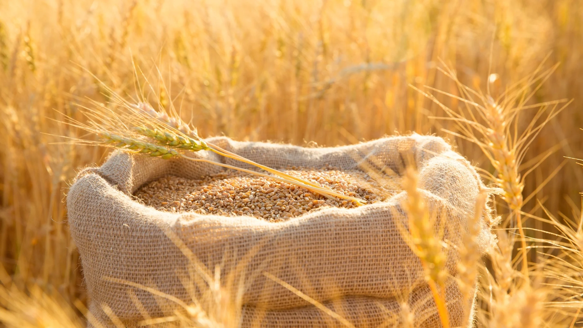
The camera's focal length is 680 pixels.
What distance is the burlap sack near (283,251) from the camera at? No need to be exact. Around 47cm.
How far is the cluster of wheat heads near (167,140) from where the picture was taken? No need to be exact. Roughly 55cm from the viewpoint.
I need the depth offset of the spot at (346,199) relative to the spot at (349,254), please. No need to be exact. It's 8cm deeper.
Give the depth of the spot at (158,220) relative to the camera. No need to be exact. Close to 48cm.
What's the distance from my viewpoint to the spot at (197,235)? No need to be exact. Depth: 47cm.
